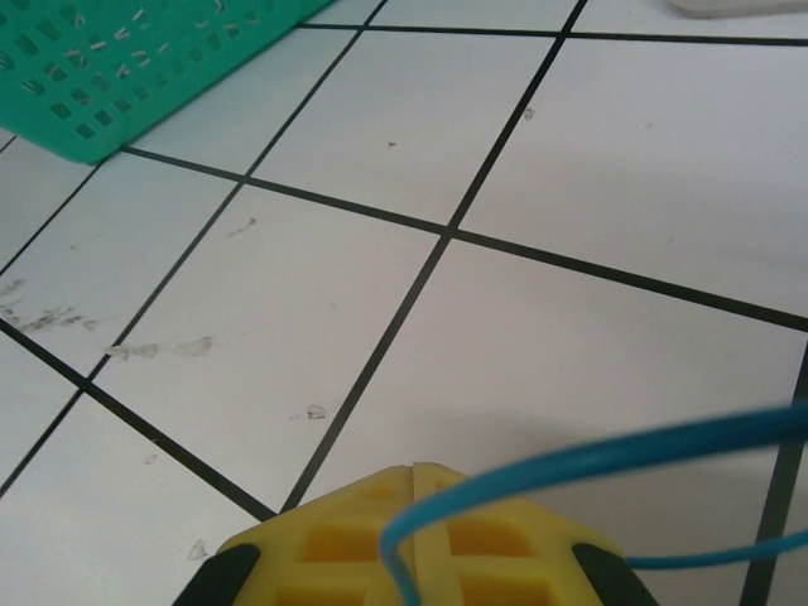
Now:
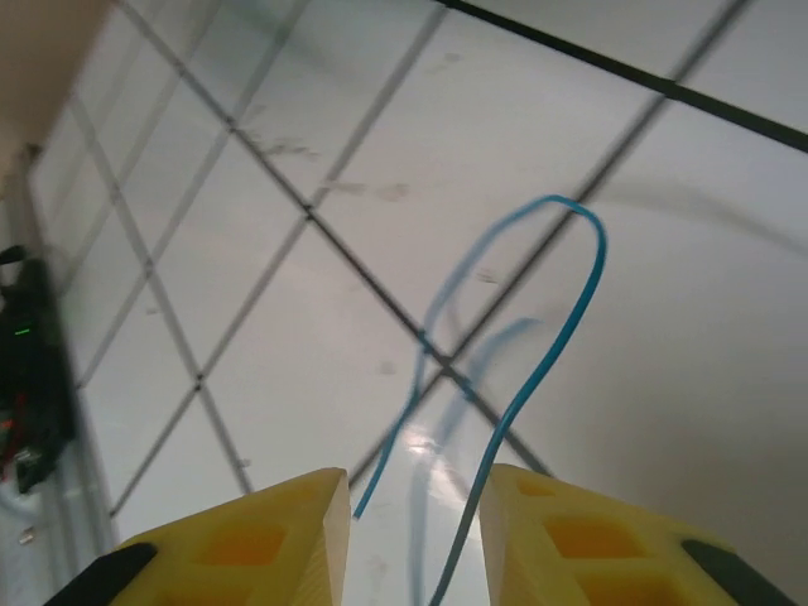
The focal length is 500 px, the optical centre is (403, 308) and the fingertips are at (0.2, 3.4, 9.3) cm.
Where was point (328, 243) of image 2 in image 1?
[109, 414]
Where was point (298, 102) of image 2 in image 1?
[71, 273]
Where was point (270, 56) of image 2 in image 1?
[34, 233]
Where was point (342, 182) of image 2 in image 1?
[128, 346]
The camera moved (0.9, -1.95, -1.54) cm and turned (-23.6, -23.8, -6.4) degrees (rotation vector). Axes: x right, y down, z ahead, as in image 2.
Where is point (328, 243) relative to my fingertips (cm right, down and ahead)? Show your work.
In image 1: (109, 414)
Lens distortion: small
Without the rotation = (109, 414) rotated by (23.6, 23.8, 6.4) degrees = (348, 184)
Shift in y = 184 − 243 = -59 px
Pixels from centre = 184 − 308 = -124 px
Depth = (focal length × move down − pixels from centre × move ahead) / shift = (500 × (-1.95) − (-124) × (-1.54)) / (-59) = (-975 − 190.96) / (-59) = -1165.96 / (-59) = 19.8 cm
Right of the camera = (x − centre x) × depth / focal length = (328 − 403) × 19.8 / 500 = -3.0 cm
Down from the camera = (y − centre y) × depth / focal length = (243 − 308) × 19.8 / 500 = -2.6 cm
Offset = (right, down, depth) − fingertips = (-3.0, -2.6, 19.8) − (0.2, 3.4, 9.3) = (-3.2, -6.0, 10.5) cm
Would the fingertips close on that exact spot? no
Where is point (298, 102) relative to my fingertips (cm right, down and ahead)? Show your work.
In image 1: (71, 273)
Lens distortion: small
Without the rotation = (71, 273) rotated by (23.6, 23.8, 6.4) degrees = (313, 44)
Shift in y = 44 − 102 = -58 px
Pixels from centre = 44 − 308 = -264 px
Depth = (focal length × move down − pixels from centre × move ahead) / shift = (500 × (-1.95) − (-264) × (-1.54)) / (-58) = (-975 − 406.56) / (-58) = -1381.56 / (-58) = 23.8 cm
Right of the camera = (x − centre x) × depth / focal length = (298 − 403) × 23.8 / 500 = -5.0 cm
Down from the camera = (y − centre y) × depth / focal length = (102 − 308) × 23.8 / 500 = -9.8 cm
Offset = (right, down, depth) − fingertips = (-5.0, -9.8, 23.8) − (0.2, 3.4, 9.3) = (-5.2, -13.2, 14.5) cm
Would the fingertips close on that exact spot? no
